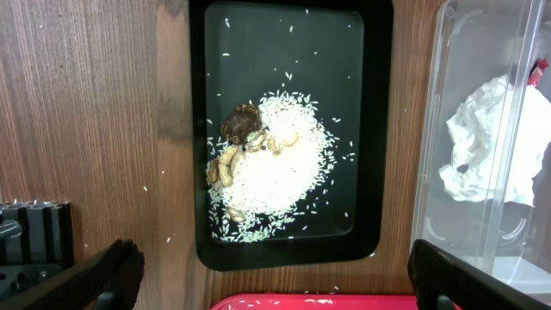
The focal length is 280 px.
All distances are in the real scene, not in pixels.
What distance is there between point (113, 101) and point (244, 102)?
0.417 ft

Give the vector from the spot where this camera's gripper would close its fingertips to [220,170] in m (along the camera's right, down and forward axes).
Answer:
(-0.056, -0.019, 0.193)

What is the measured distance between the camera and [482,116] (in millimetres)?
296

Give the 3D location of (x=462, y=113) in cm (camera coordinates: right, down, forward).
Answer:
(21.0, -4.8, 31.3)

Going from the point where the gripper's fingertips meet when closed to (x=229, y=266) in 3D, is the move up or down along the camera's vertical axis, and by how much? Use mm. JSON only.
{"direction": "down", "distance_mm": 86}

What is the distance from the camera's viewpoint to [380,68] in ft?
0.993

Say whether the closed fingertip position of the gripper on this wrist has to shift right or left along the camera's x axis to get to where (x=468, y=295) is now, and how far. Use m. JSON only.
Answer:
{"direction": "right", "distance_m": 0.047}

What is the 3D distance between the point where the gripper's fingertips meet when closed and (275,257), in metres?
0.231

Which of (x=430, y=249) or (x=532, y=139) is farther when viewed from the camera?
(x=532, y=139)

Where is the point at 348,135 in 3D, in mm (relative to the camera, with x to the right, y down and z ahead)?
(80, -23, 311)

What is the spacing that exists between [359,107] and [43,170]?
12.87 inches

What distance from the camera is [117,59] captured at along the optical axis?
265mm

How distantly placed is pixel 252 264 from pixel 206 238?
0.191 ft

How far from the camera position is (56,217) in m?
0.260

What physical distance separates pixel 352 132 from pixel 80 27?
0.287 metres

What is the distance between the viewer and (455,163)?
325 mm

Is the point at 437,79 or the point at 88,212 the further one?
the point at 437,79

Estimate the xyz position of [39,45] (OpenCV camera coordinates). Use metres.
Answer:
(-0.217, -0.101, 0.252)

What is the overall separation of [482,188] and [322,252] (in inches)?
8.05

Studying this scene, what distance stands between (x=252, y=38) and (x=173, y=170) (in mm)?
157

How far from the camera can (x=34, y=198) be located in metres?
0.269

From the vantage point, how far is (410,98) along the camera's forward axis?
31.9cm

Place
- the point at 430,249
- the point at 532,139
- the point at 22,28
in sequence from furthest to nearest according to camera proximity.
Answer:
1. the point at 532,139
2. the point at 22,28
3. the point at 430,249

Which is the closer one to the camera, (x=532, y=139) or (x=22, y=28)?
(x=22, y=28)

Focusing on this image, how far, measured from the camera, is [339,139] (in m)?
0.310

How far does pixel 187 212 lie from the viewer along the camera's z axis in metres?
0.296

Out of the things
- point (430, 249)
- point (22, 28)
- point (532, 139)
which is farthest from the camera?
point (532, 139)
